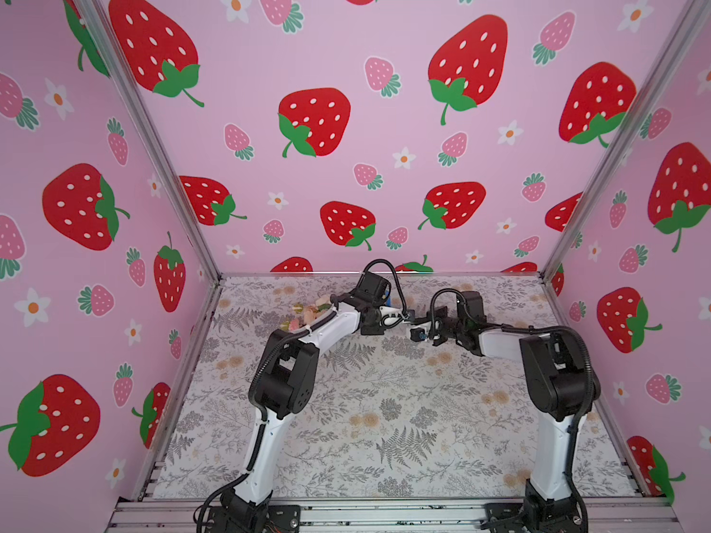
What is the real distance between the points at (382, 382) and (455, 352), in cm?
23.9
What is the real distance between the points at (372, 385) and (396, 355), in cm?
12.2
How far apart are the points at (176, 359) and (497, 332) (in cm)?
89.1
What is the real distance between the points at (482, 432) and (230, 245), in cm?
96.3
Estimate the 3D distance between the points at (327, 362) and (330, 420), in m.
0.172
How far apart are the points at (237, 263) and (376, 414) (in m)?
0.717
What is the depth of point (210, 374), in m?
0.986
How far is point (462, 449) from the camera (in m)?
0.856
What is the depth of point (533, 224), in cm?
111.9
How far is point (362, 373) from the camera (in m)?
0.991
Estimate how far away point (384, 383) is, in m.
0.969
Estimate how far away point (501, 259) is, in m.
1.230
